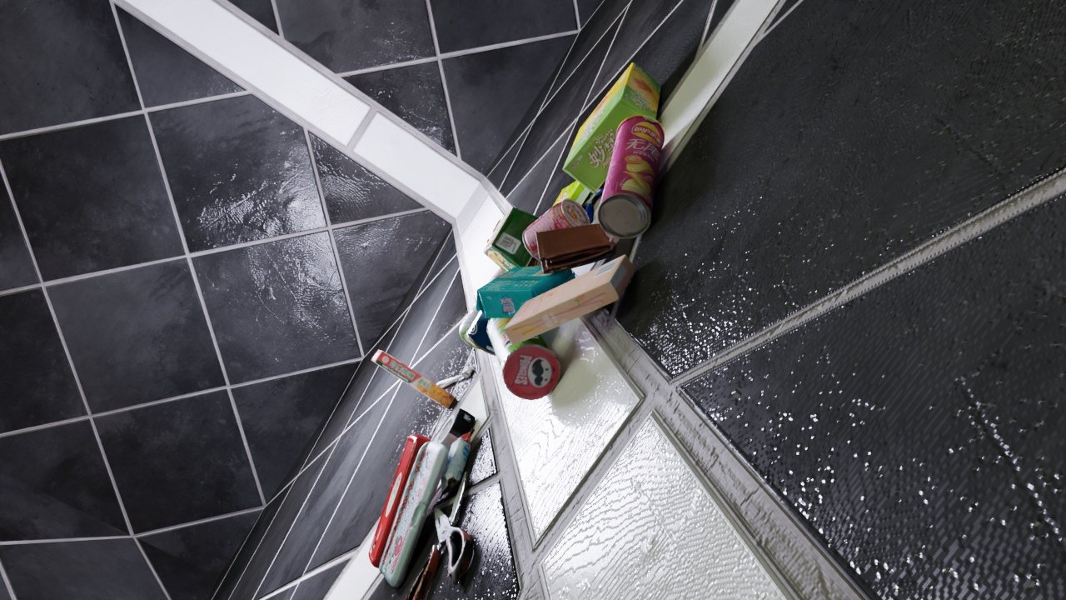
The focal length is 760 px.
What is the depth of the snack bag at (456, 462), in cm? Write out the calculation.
Endpoints: (463, 434), (447, 498)
True span ~ 9.4 cm
Span in pixels = sqrt((463 - 447)**2 + (498 - 434)**2) = 66 px
Depth = focal length * true span / span in pixels = 760 * 9.4 / 66 = 108.2 cm
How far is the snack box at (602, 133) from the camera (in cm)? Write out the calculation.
Endpoints: (652, 77), (571, 178)
True span ~ 21.7 cm
Span in pixels = sqrt((652 - 571)**2 + (178 - 77)**2) = 129 px
Depth = focal length * true span / span in pixels = 760 * 21.7 / 129 = 127.8 cm
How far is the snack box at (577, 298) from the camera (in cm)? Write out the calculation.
Endpoints: (505, 331), (634, 269)
True span ~ 17.4 cm
Span in pixels = sqrt((634 - 505)**2 + (331 - 269)**2) = 143 px
Depth = focal length * true span / span in pixels = 760 * 17.4 / 143 = 92.5 cm
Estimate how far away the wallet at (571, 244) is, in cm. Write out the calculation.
Endpoints: (538, 255), (614, 240)
True span ~ 11.0 cm
Span in pixels = sqrt((614 - 538)**2 + (255 - 240)**2) = 77 px
Depth = focal length * true span / span in pixels = 760 * 11.0 / 77 = 108.6 cm
